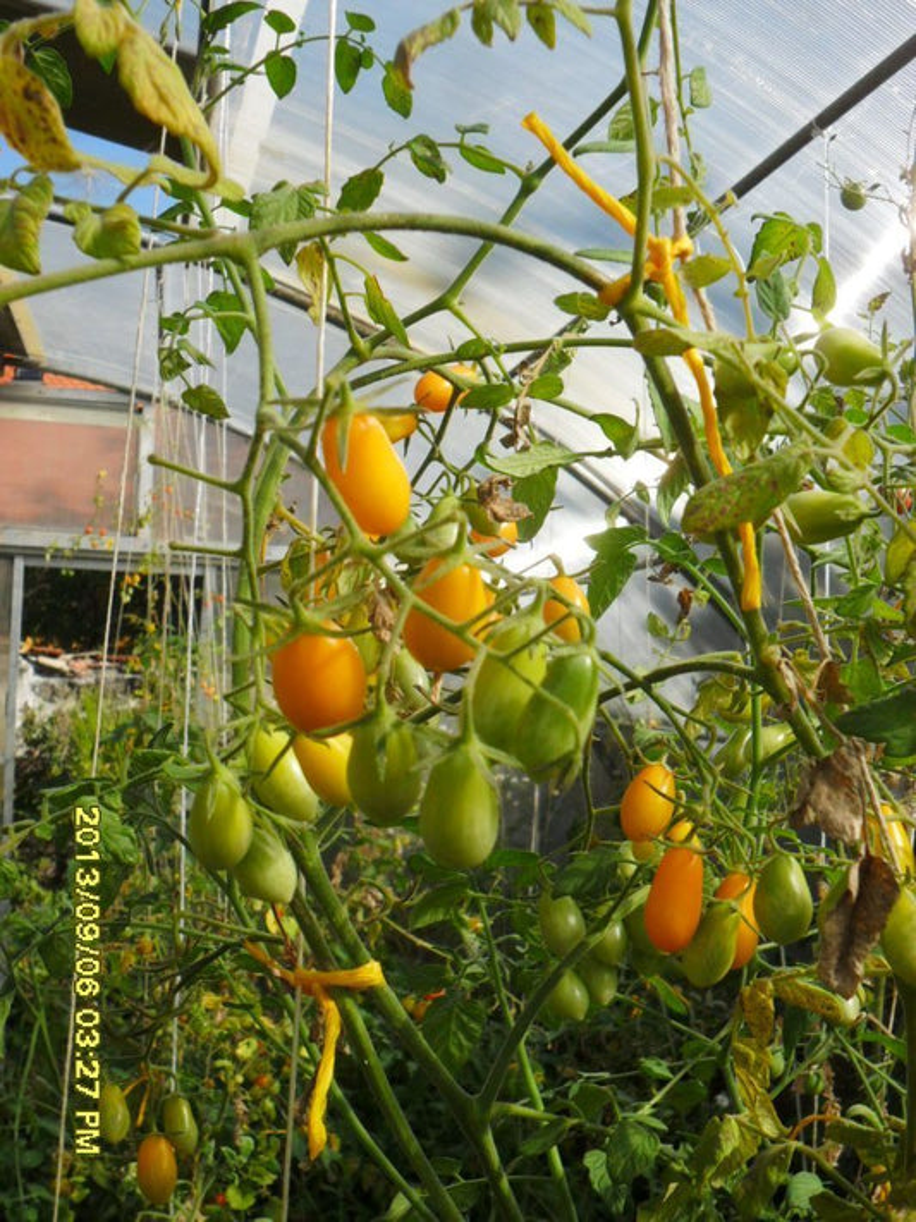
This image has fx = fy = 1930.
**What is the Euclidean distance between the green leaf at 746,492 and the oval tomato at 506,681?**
roughly 0.104 meters

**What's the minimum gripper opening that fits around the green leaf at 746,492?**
roughly 0.019 meters

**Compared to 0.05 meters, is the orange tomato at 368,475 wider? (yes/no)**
no

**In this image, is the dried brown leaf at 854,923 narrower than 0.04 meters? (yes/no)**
yes

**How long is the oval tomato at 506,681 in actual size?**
roughly 0.041 meters

